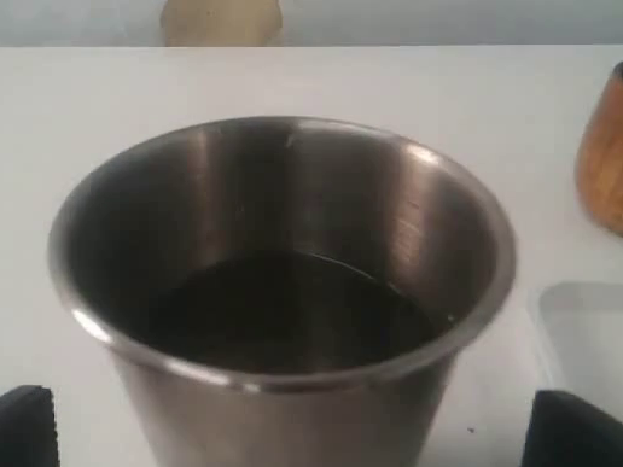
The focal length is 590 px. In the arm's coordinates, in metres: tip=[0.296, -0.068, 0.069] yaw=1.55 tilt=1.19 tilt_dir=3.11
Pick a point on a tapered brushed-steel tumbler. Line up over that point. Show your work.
Tapered brushed-steel tumbler: pixel (284, 338)
Going straight down, the gripper lands: below the picture
Gap right in the picture ≈ 0.000 m
Gap up in the picture ≈ 0.044 m
Picture right, in the arm's axes = (cos(yaw), sin(yaw)) = (cos(1.55), sin(1.55)) = (0.021, 1.000)
Picture up, in the arm's axes = (-sin(yaw), cos(yaw)) = (-1.000, 0.021)
Move = gap right × picture right + gap up × picture up = 0.000 × (0.021, 1.000) + 0.044 × (-1.000, 0.021) = (-0.044, 0.001) m
Goal = tip + move = (0.296, -0.068) + (-0.044, 0.001) = (0.252, -0.067) m
Length of the move = √((-0.044)² + 0.001²) = 0.044 m
Lined up before moving (within 0.02 m)? 0.044 ≥ 0.02, so no
